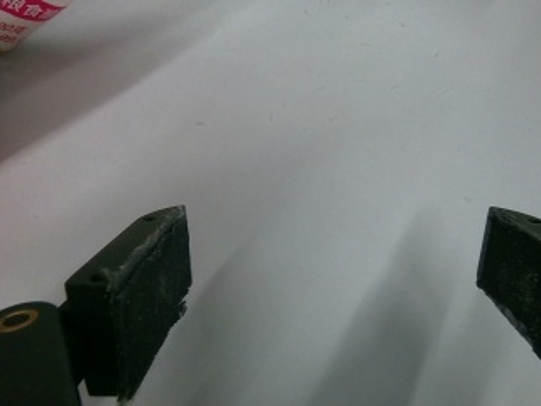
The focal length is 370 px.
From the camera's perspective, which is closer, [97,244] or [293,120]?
[97,244]

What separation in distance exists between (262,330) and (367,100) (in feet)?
0.36

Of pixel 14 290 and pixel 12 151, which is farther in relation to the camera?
pixel 12 151

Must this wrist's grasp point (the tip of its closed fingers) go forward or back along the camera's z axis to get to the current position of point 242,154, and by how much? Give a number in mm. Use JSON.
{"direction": "forward", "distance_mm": 33}

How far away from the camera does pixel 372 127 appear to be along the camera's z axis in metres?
0.15

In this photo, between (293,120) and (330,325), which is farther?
(293,120)

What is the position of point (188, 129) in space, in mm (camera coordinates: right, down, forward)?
(-32, -29, 151)

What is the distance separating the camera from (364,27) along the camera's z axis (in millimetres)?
189

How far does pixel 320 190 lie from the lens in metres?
0.14

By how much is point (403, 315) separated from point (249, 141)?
87mm

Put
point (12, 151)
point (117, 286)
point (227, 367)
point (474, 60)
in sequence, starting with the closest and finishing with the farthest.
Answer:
point (117, 286), point (227, 367), point (12, 151), point (474, 60)

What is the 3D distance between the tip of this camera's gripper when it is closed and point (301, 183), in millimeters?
32

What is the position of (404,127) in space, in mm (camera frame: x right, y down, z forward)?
(59, -33, 156)

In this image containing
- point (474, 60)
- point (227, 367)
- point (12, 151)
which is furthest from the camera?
point (474, 60)

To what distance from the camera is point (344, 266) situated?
125mm

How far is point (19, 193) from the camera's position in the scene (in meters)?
0.13

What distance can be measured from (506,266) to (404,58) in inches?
5.16

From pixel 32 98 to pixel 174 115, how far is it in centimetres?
5.7

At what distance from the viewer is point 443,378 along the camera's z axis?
108 millimetres

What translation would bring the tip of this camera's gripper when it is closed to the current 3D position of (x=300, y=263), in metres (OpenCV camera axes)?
(-0.009, 0.013, 0.012)

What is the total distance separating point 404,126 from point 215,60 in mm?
91

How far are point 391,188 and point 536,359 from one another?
0.07 metres

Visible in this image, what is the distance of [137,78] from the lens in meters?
0.16

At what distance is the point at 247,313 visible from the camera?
0.12m

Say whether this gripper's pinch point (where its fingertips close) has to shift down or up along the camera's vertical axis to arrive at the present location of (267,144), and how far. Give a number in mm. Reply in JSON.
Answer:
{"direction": "up", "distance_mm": 31}

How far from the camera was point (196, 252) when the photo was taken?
0.12 meters

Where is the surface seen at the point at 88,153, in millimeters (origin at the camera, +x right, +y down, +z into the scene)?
(-68, -19, 143)
